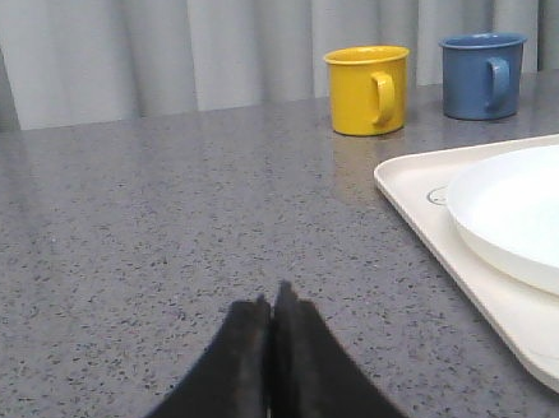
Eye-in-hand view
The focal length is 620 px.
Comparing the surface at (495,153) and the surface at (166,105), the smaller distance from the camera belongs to the surface at (495,153).
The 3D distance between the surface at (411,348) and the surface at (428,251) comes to 0.092 m.
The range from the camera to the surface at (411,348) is 0.269 m.
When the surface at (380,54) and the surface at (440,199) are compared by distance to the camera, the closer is the surface at (440,199).
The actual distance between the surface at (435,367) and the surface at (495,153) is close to 0.260 m.
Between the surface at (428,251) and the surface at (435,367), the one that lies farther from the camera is the surface at (428,251).
